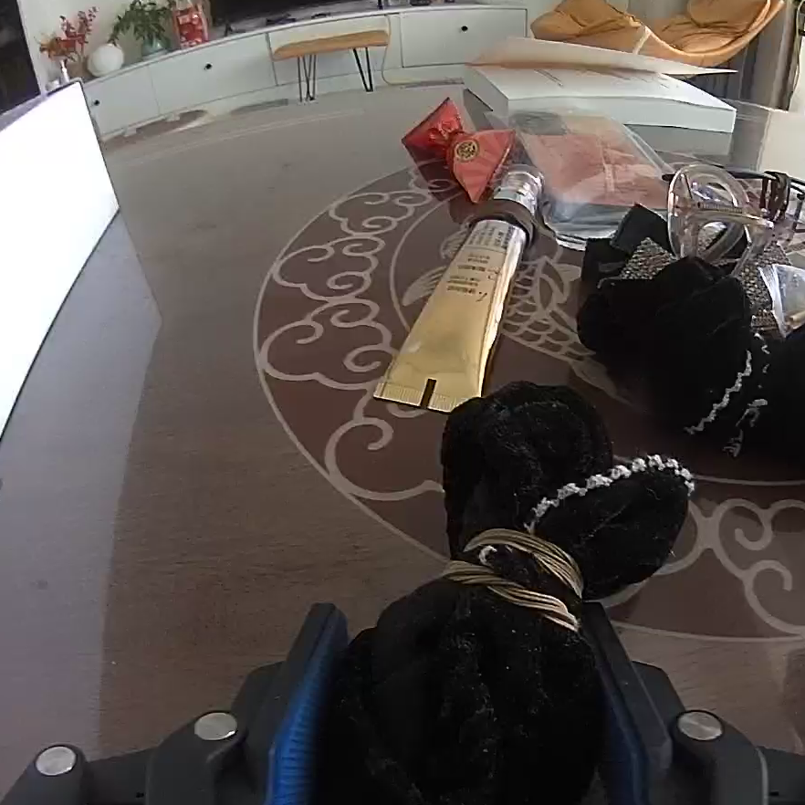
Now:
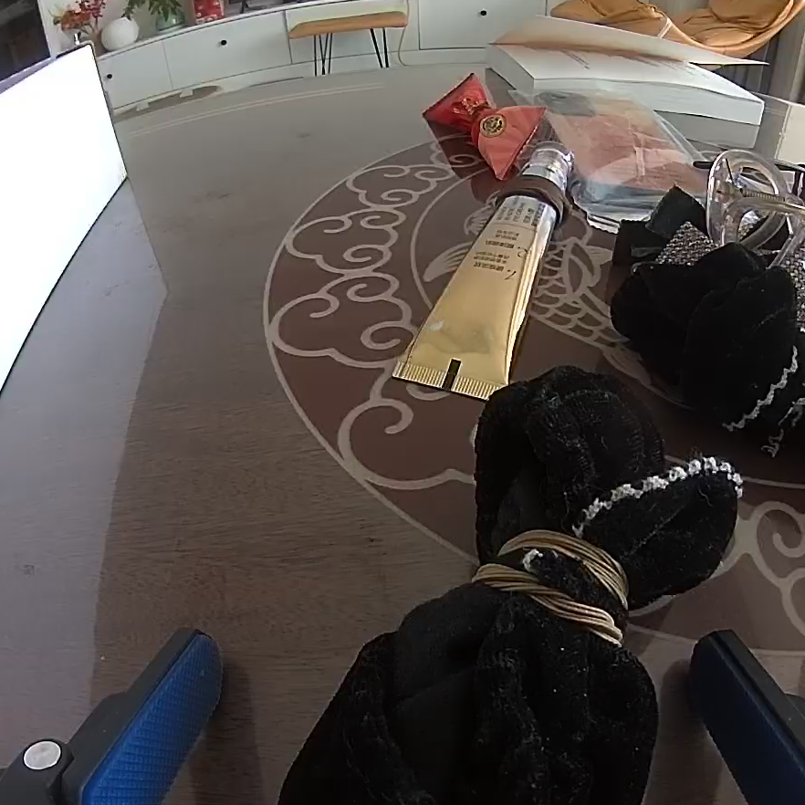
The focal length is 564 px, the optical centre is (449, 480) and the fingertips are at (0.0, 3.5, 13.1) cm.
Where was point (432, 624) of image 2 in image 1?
[403, 616]
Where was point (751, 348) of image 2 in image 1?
[706, 354]
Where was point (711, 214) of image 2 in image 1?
[672, 227]
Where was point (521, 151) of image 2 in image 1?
[495, 173]
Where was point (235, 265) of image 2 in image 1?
[225, 293]
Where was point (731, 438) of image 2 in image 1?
[693, 441]
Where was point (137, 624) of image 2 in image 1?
[144, 631]
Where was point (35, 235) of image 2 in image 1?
[33, 269]
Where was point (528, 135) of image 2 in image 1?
[501, 158]
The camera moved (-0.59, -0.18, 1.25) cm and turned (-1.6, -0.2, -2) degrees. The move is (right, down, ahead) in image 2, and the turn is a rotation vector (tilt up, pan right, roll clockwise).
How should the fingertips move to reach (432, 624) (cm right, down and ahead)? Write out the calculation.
In image 1: (403, 616)
Lens distortion: small
With the camera's turn undone = (403, 616) rotated by (1.6, 0.2, 2) degrees = (401, 598)
Disparity in x = 401 − 432 = -31 px
Pixels from centre = 401 − 449 = -48 px
Depth = (focal length × move right − pixels from centre × move ahead) ÷ disparity = (564 × (-0.59) − (-48) × 1.25) ÷ (-31) = (-332.76 − (-60)) ÷ (-31) = -272.76 ÷ (-31) = 8.8 cm
Right of the camera = (x − centre x) × depth ÷ focal length = (432 − 449) × 8.8 ÷ 564 = -0.3 cm
Down from the camera = (y − centre y) × depth ÷ focal length = (624 − 480) × 8.8 ÷ 564 = 2.2 cm
Offset = (right, down, depth) − fingertips = (-0.3, 2.2, 8.8) − (0.0, 3.5, 13.1) = (-0.3, -1.3, -4.3) cm
Would closing now pinch that exact spot? no
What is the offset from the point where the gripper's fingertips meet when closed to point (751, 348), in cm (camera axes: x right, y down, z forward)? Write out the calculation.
In image 1: (706, 354)
Lens distortion: too large to triangulate
Depth ≈ 12.9 cm
Right of the camera ≈ 7.9 cm
Down from the camera ≈ -3.4 cm
Offset = (right, down, depth) − fingertips = (7.9, -3.4, 12.9) − (0.0, 3.5, 13.1) = (7.9, -6.9, -0.2) cm
Would closing now pinch that exact spot? no
